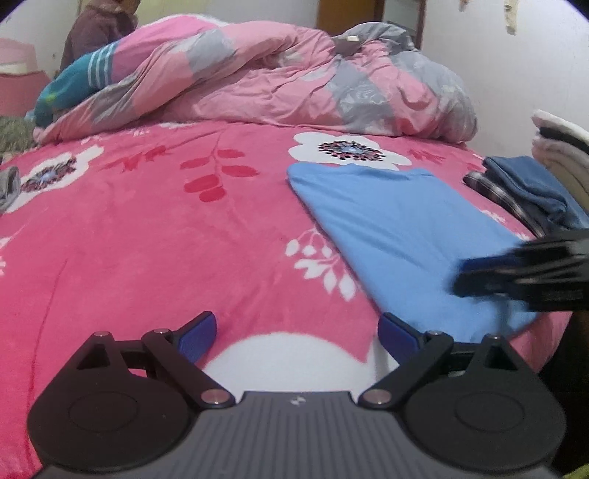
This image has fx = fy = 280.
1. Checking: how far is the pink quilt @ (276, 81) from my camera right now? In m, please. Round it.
Around 0.63 metres.
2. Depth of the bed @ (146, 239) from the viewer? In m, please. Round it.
Around 0.21 metres.
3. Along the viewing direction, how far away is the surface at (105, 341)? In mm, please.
Around 79 millimetres.
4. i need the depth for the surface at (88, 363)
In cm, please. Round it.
Around 7 centimetres.
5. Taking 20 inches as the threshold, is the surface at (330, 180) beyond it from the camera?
No.
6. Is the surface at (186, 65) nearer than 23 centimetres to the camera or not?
No.
